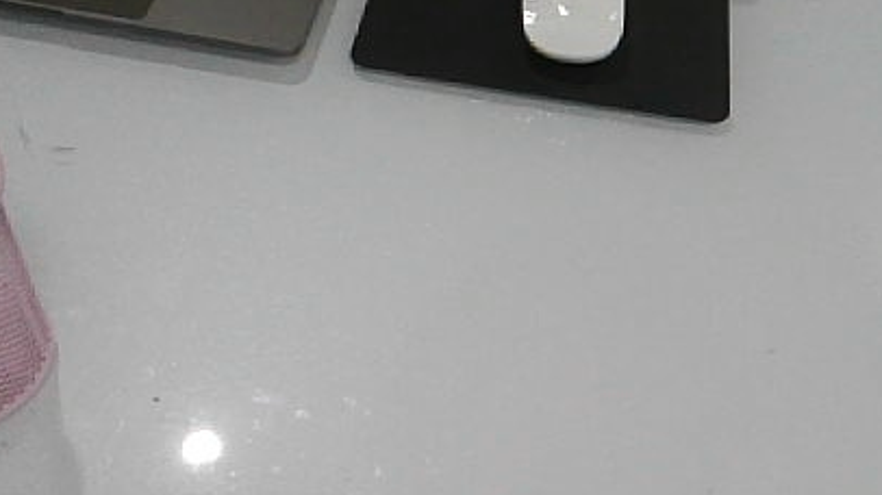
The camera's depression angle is 47°.
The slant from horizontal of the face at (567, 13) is 8°.
